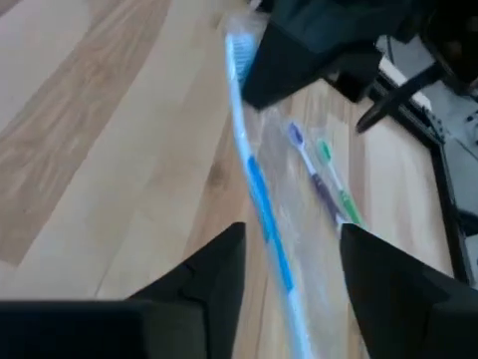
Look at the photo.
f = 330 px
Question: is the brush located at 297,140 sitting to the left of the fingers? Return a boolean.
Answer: False

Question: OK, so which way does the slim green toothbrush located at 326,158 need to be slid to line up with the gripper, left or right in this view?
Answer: Left

